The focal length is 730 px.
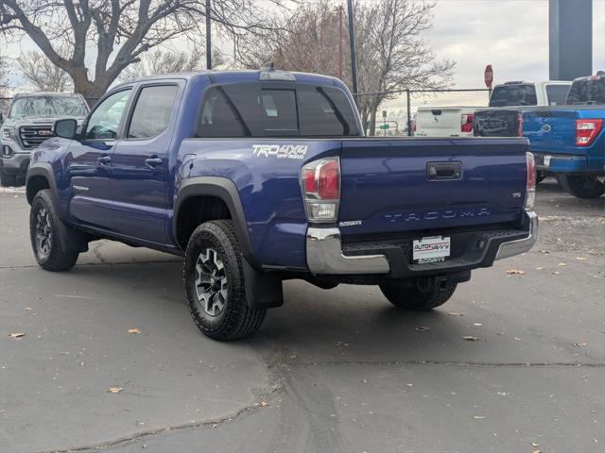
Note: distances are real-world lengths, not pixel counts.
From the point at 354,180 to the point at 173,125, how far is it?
1.88m

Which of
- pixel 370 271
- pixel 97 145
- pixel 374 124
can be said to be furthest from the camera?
pixel 374 124

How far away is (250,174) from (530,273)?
4.25m

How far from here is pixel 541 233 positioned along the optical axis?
10062mm

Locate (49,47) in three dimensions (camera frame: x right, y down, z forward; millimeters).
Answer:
(-8852, -6271, 25484)

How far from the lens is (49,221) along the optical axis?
7387 mm

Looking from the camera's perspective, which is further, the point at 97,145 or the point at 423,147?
the point at 97,145

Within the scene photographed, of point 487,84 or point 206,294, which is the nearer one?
point 206,294

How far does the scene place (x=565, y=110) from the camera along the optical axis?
37.6 ft

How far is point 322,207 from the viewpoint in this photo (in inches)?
169

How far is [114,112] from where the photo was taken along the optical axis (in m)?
6.62

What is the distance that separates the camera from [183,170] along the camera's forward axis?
531cm

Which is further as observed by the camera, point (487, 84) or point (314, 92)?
point (487, 84)

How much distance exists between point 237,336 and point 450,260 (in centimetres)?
156

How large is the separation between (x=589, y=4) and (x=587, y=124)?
387 inches

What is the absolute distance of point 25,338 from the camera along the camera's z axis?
5.25 m

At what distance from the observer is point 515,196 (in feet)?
16.9

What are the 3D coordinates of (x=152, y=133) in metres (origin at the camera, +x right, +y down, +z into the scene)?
(-1.21, -0.75, 5.90)

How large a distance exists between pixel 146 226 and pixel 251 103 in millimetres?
1312

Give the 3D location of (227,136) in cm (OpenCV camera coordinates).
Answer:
(-59, -71, 569)

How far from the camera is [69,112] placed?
1708 centimetres

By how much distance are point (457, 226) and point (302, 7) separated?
29.4m

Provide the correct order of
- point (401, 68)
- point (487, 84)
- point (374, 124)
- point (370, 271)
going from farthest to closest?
point (401, 68)
point (374, 124)
point (487, 84)
point (370, 271)
